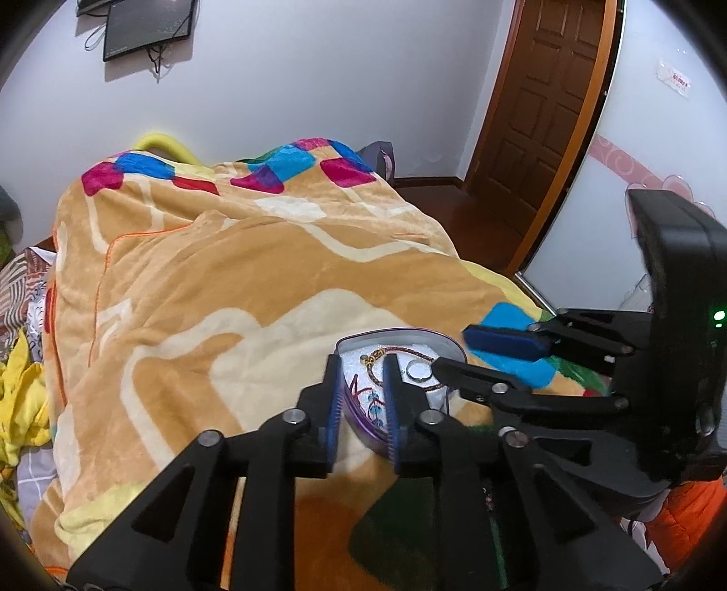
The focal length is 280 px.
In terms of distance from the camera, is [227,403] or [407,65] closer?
[227,403]

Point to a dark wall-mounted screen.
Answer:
(150, 27)

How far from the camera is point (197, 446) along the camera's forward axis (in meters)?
0.06

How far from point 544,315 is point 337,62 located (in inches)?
55.46

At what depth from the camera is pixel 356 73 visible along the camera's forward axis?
3.641 feet

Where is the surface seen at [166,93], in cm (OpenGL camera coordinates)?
(-84.2, 84.7, -72.6)

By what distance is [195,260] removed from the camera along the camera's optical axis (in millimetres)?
236

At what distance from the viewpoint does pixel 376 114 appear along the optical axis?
1353mm

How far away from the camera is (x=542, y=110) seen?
3.949ft

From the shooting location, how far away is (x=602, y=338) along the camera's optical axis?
111 millimetres

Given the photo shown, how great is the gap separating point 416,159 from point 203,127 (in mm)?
1365

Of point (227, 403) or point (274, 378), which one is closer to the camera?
point (227, 403)

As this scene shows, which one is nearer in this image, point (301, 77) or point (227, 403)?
point (227, 403)

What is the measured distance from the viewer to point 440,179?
78.99 inches

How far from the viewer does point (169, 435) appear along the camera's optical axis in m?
0.14

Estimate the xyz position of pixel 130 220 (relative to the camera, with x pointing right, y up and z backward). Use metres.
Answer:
(-0.386, 0.120, -0.327)

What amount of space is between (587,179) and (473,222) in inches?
38.50

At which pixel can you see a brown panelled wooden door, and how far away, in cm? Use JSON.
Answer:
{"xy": [543, 108], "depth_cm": 119.4}

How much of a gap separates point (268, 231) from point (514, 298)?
0.30 meters
